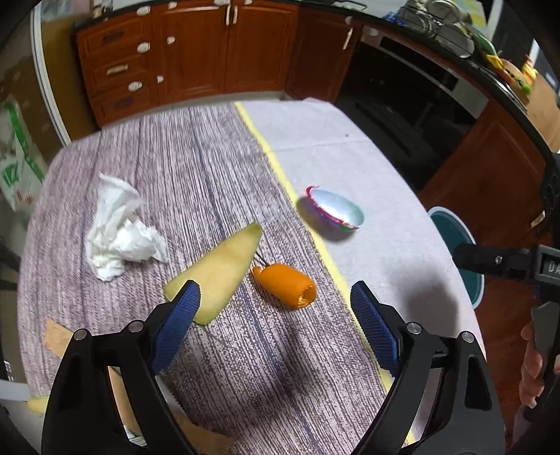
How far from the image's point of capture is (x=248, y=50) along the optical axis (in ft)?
3.009

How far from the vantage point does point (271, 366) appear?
145 millimetres

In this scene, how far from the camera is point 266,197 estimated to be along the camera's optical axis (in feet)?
0.758

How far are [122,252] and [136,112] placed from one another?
1254mm

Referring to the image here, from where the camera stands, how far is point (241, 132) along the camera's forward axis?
0.942 feet

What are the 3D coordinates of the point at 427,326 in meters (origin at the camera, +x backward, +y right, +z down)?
(-0.176, 0.172, 0.111)

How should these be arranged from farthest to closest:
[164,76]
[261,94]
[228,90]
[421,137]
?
[261,94] > [228,90] > [164,76] > [421,137]

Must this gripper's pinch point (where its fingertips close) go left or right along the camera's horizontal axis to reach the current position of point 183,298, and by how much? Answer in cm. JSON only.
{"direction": "left", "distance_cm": 4.2}

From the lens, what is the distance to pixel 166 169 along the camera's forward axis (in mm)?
230

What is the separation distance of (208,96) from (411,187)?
1199 mm

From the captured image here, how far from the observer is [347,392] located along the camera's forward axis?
0.451 ft

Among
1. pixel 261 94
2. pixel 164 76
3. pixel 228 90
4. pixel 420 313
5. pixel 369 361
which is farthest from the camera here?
pixel 261 94

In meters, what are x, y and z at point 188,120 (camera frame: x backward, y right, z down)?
(-0.288, -0.133, -0.166)

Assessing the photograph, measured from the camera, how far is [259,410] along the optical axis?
0.404ft

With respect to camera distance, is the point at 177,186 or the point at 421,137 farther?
the point at 421,137

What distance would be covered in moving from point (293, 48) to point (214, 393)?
1.492 meters

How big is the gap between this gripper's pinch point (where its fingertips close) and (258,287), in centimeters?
5.3

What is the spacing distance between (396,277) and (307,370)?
137mm

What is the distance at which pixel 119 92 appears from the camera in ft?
2.533

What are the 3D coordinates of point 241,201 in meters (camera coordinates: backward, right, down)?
(-0.224, -0.034, -0.028)

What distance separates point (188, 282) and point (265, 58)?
54.28 inches

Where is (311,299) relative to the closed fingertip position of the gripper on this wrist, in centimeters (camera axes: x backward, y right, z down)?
(-2.3, 2.9, 1.9)

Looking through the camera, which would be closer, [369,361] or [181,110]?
[369,361]

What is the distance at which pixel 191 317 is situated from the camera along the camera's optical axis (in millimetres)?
97

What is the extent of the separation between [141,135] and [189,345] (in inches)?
11.52

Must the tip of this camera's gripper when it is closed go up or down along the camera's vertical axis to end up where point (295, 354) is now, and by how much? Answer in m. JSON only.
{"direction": "down", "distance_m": 0.068}

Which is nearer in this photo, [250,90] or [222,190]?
[222,190]
